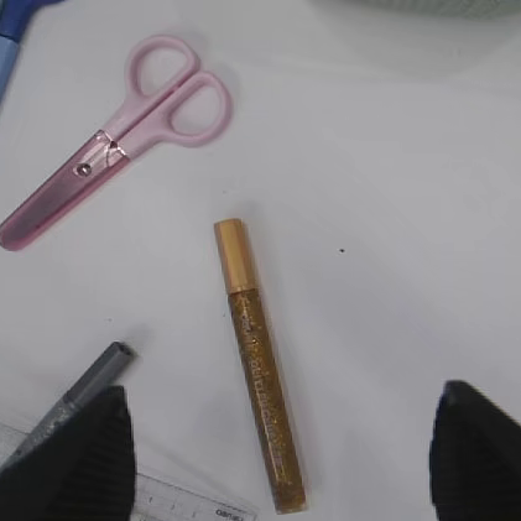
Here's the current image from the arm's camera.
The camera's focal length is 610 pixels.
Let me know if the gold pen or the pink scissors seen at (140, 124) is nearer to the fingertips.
The gold pen.

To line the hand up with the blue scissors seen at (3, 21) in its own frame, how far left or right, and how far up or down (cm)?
11.9 cm left / 6.3 cm up.

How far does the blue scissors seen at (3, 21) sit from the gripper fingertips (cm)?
24.1 cm.

